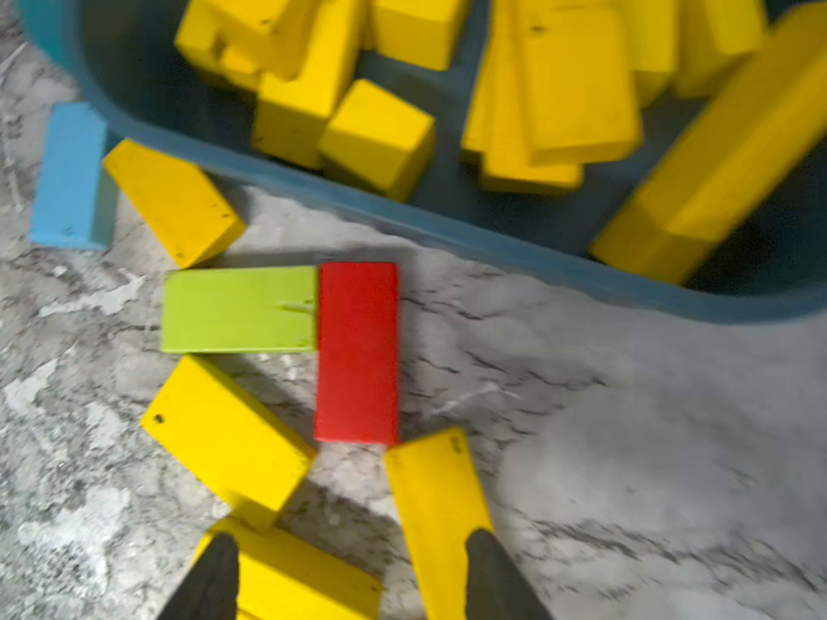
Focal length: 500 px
Operator: Which half of the photo would you search to find the yellow bar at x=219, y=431, left or right?
Robot: left
Operator: If the robot shifts sideways to the camera's right, does it go toward or away from the yellow bar?
Robot: away from
